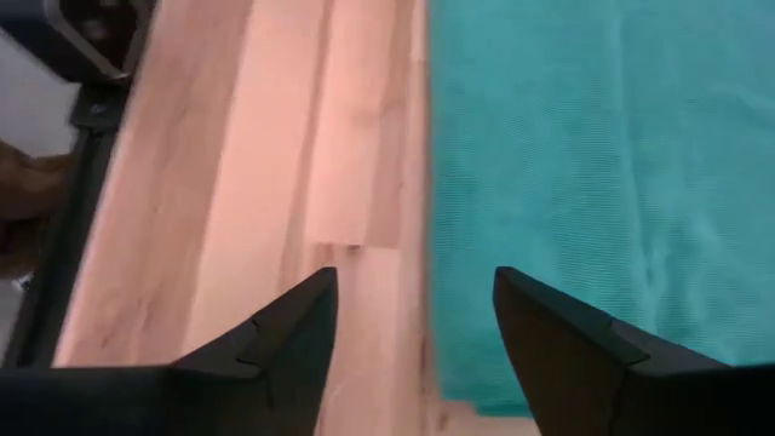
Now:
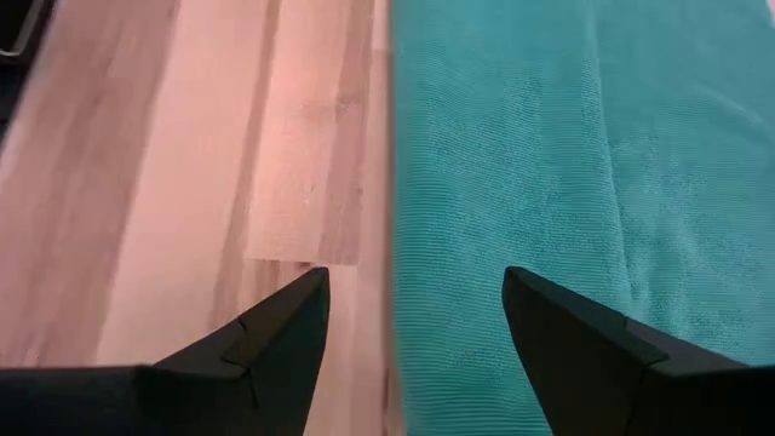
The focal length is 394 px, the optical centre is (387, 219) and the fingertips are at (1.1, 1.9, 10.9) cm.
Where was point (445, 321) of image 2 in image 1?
[469, 301]
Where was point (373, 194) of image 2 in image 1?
[413, 188]
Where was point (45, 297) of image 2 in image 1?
[150, 270]
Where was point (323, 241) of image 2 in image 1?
[370, 228]
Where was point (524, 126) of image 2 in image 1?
[549, 128]
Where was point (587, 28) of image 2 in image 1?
[612, 33]
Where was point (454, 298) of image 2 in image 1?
[480, 280]
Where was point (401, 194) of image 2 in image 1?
[435, 190]
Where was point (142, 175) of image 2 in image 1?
[220, 176]
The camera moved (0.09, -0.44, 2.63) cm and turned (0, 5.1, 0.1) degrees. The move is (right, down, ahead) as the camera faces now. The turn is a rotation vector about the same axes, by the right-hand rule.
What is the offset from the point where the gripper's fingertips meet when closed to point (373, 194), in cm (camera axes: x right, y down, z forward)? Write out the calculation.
Same point in image 1: (413, 188)
Lens distortion: small
With the camera's turn undone = (413, 188) rotated by (0, -5.1, -0.1) degrees = (378, 188)
Disparity in y = 188 - 194 = -6 px, too small to triangulate
Depth by eye ≈ 17.2 cm
Right of the camera = (x - centre x) · depth / focal length = (373 - 387) · 17.2 / 394 = -0.6 cm
Down from the camera = (y - centre y) · depth / focal length = (194 - 219) · 17.2 / 394 = -1.1 cm
From the fingertips = (right, down, depth) - fingertips = (-0.6, -1.1, 17.2) - (1.1, 1.9, 10.9) = (-1.7, -3.0, 6.3) cm
Between the fingers? no
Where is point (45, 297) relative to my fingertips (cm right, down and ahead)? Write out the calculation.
Same point in image 1: (150, 270)
Lens distortion: small
With the camera's turn undone = (150, 270) rotated by (0, -5.1, -0.1) degrees = (99, 274)
Disparity in x = 99 - 45 = 54 px
Pixels from centre = 99 - 387 = -288 px
Depth = (focal length · move right - pixels from centre · move ahead) / disparity = (394 · 0.09 - (-288) · 2.63) / 54 = (35.46 - (-757.44)) / 54 = 792.9 / 54 = 14.7 cm
Right of the camera ≈ -13.0 cm
Down from the camera ≈ 2.9 cm
From the fingertips = (right, down, depth) - fingertips = (-13.0, 2.9, 14.7) - (1.1, 1.9, 10.9) = (-14.1, 1.0, 3.8) cm
Between the fingers? no
